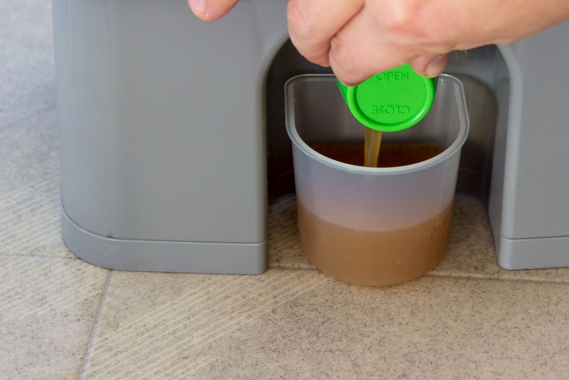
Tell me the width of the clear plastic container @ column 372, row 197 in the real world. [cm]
Approximately 8.0cm
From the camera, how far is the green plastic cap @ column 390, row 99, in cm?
Approximately 48.9cm
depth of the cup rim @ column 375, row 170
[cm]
Approximately 48.3cm
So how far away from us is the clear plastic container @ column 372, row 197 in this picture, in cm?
Approximately 49.4cm
